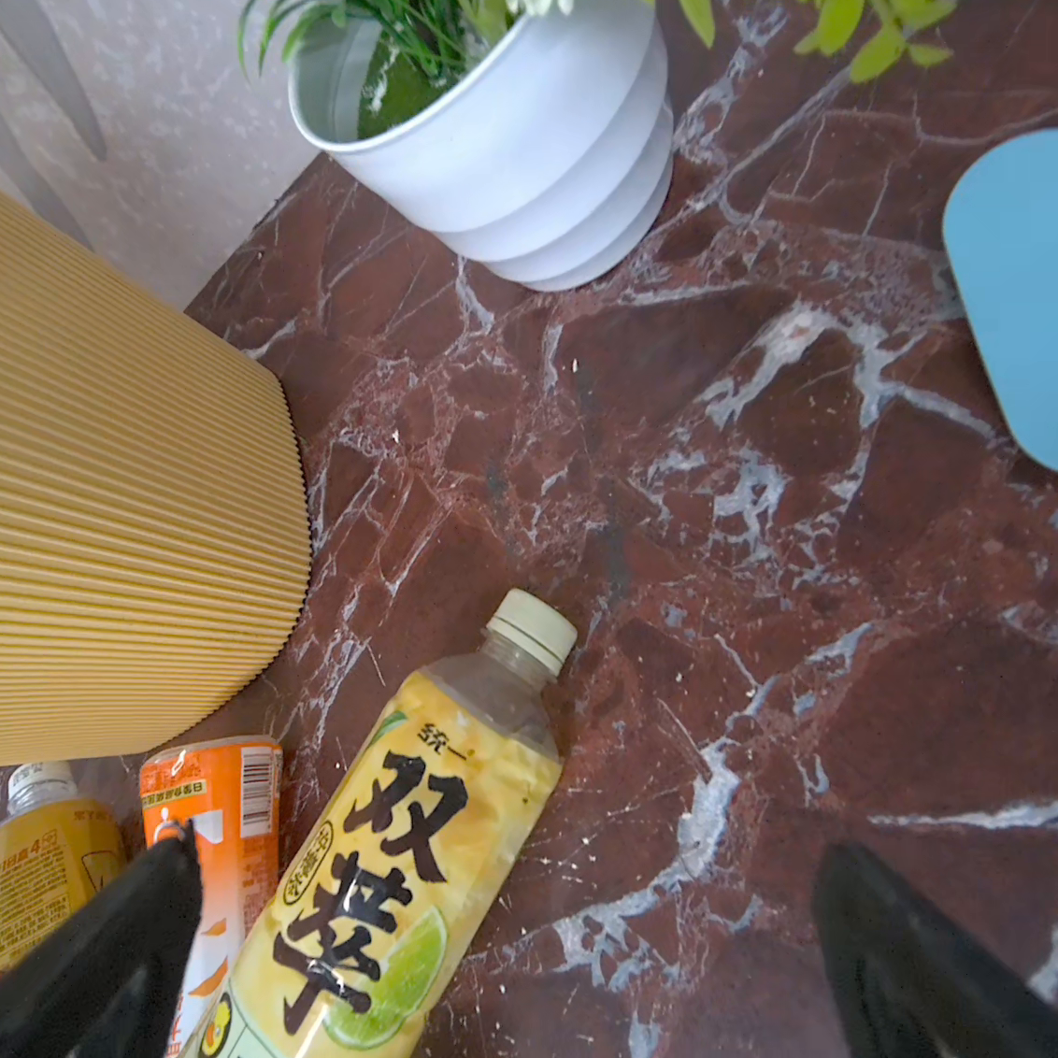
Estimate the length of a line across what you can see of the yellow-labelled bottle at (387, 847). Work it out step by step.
Physical size ≈ 5.9 cm
Endpoints: (324, 811), (489, 906)
Size in pixels = sqrt((489 - 324)^2 + (906 - 811)^2) = 190 px
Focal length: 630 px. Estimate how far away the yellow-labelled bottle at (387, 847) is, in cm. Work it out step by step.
Distance = focal length * physical size / size in pixels = 630 * 5.9 / 190 = 19.6 cm
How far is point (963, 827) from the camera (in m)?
0.167
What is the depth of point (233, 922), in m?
0.251
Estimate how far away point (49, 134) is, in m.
0.404
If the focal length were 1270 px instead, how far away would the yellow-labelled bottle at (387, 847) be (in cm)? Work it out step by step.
Distance = focal length * physical size / size in pixels = 1270 * 5.9 / 190 = 39.4 cm
